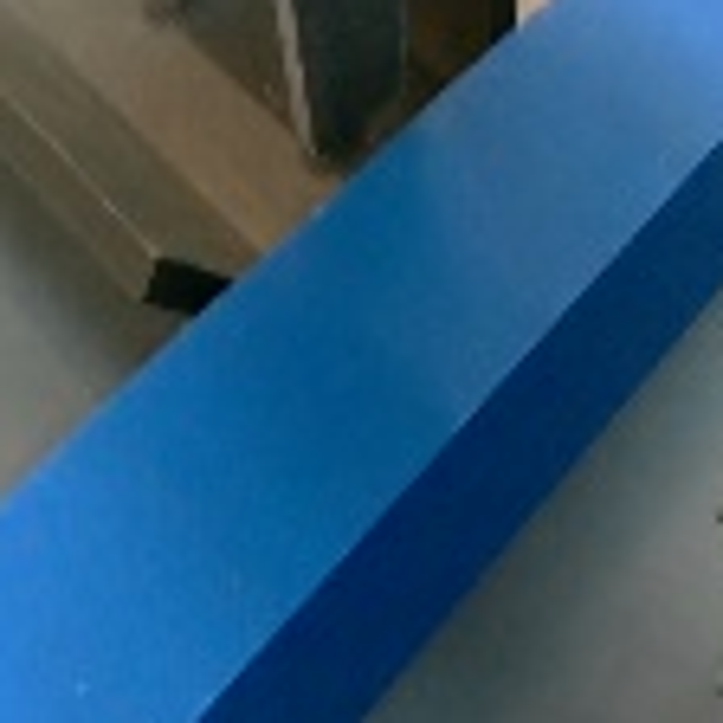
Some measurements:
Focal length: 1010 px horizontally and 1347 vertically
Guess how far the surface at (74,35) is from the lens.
Close to 0.228 meters.

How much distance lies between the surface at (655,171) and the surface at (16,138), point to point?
My estimate is 0.102 meters.

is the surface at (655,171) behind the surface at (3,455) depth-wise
nope

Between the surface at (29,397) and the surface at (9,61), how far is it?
Close to 0.045 meters.

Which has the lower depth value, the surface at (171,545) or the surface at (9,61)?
Should be the surface at (171,545).

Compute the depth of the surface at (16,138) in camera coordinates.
Approximately 0.171 meters.

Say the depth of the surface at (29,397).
Its depth is about 0.191 meters.

